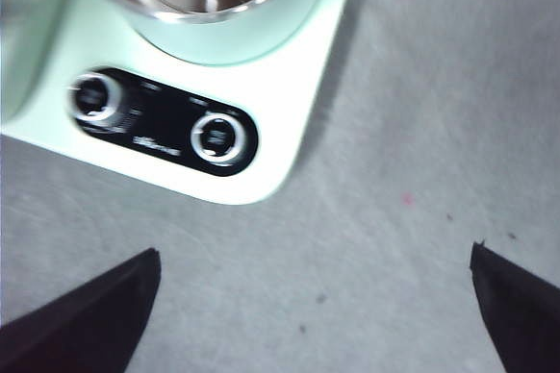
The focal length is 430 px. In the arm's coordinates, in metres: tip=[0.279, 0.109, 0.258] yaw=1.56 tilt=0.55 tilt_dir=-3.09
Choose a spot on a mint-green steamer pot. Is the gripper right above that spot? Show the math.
Mint-green steamer pot: pixel (225, 16)
Where the gripper would land: (324, 244)
Offset right in the picture ≈ -0.052 m
Offset up in the picture ≈ 0.121 m
Picture right, in the arm's axes = (cos(yaw), sin(yaw)) = (cos(1.56), sin(1.56)) = (0.011, 1.000)
Picture up, in the arm's axes = (-sin(yaw), cos(yaw)) = (-1.000, 0.011)
Move = offset right × picture right + offset up × picture up = -0.052 × (0.011, 1.000) + 0.121 × (-1.000, 0.011) = (-0.122, -0.051) m
Target = tip + move = (0.279, 0.109) + (-0.122, -0.051) = (0.157, 0.058) m
Length of the move = √((-0.122)² + (-0.051)²) = 0.132 m
Lined up (within 0.02 m)? 0.132 ≥ 0.02, so no
